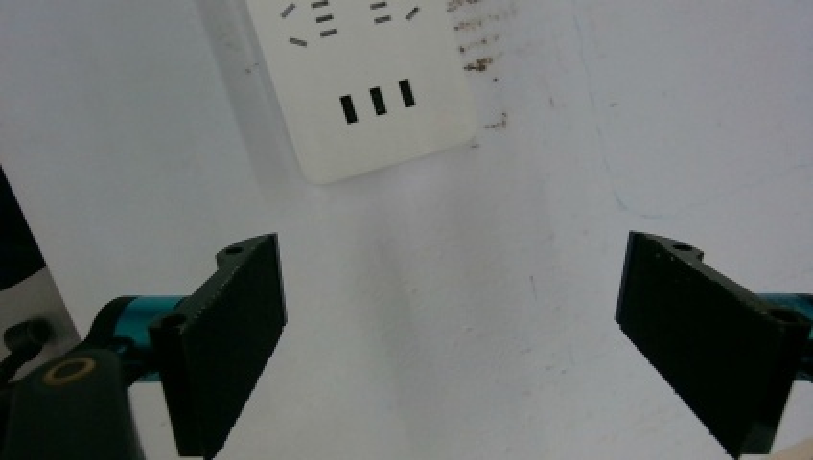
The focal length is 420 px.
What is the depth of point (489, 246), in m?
0.234
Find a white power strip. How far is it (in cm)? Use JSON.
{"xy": [371, 87], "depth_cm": 18.7}
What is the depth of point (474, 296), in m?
0.235
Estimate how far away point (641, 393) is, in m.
0.257
